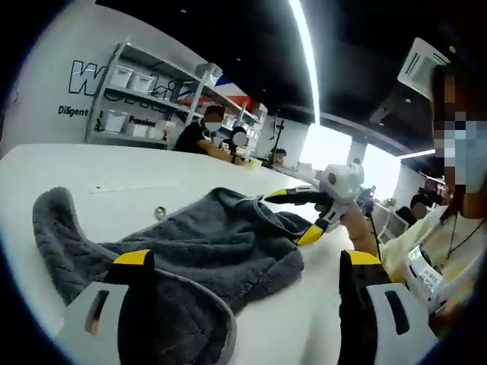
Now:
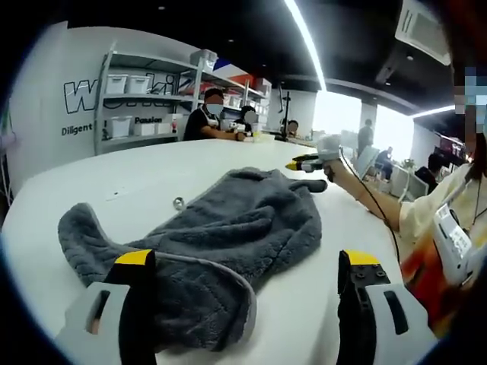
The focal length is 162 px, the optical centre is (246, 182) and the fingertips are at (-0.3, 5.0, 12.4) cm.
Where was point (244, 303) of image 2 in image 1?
[222, 328]
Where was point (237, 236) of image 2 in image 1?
[217, 256]
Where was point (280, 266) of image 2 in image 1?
[259, 293]
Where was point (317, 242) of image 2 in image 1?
[297, 274]
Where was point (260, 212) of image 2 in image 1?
[242, 236]
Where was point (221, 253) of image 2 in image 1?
[201, 272]
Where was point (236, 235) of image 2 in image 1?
[216, 256]
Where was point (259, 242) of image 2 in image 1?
[240, 267]
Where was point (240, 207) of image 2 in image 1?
[222, 228]
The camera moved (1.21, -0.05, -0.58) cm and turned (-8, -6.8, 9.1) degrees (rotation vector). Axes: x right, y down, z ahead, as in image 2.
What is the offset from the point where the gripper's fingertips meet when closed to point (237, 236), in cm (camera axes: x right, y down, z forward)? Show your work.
In image 1: (217, 256)
Lens distortion: small
Without the rotation = (217, 256) rotated by (8, 6.8, -9.1) degrees = (247, 232)
Disparity in x = 247 - 237 = 10 px
Pixels from centre = 247 - 246 = 1 px
Depth = (focal length * move right - pixels from centre * move ahead) / disparity = (162 * 1.21 - 1 * (-0.58)) / 10 = (196.02 - (-0.58)) / 10 = 196.6 / 10 = 19.7 cm
Right of the camera ~ -1.2 cm
Down from the camera ~ 6.8 cm
Offset = (right, down, depth) - fingertips = (-1.2, 6.8, 19.7) - (-0.3, 5.0, 12.4) = (-0.9, 1.8, 7.3) cm
Between the fingers? no
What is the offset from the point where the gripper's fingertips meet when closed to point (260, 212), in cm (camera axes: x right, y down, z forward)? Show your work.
In image 1: (242, 236)
Lens distortion: small
Without the rotation = (242, 236) rotated by (8, 6.8, -9.1) degrees = (268, 211)
Disparity in x = 268 - 260 = 8 px, too small to triangulate
Depth by eye ~ 26.6 cm
Right of the camera = (x - centre x) * depth / focal length = (260 - 246) * 26.6 / 162 = 2.3 cm
Down from the camera = (y - centre y) * depth / focal length = (212 - 182) * 26.6 / 162 = 4.9 cm
Offset = (right, down, depth) - fingertips = (2.3, 4.9, 26.6) - (-0.3, 5.0, 12.4) = (2.6, -0.1, 14.2) cm
Between the fingers? no
